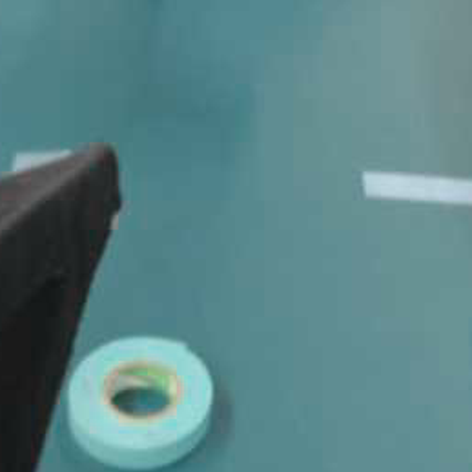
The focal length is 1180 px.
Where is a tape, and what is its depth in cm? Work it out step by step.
Position in the image: (141, 390)
Edge pixels: (68, 403), (210, 403)
Size in pixels = 210 - 68 = 142 px
True size: about 5.2 cm
Depth = focal length * true size / size in pixels = 1180 * 5.2 / 142 = 43.2 cm
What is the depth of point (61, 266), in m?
0.131
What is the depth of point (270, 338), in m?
0.482
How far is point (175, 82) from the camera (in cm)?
62.4
